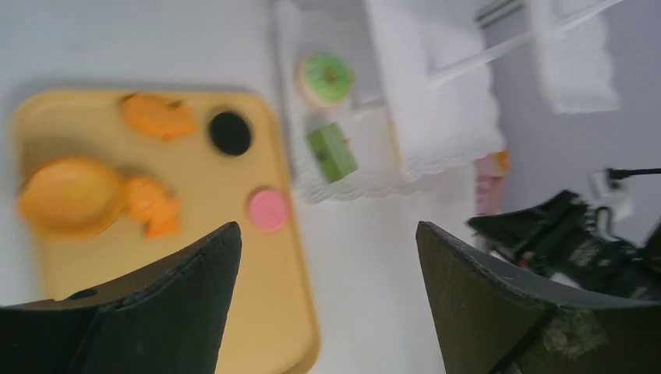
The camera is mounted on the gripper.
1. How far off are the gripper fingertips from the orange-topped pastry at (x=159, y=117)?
226 mm
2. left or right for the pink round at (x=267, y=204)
left
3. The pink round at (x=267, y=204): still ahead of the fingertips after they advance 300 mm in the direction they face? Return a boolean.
false
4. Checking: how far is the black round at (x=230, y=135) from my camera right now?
341 mm
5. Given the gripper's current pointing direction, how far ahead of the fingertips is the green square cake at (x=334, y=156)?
199 mm
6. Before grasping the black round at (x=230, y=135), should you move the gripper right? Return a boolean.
false
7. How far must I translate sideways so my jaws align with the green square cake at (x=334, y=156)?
right: 5 mm
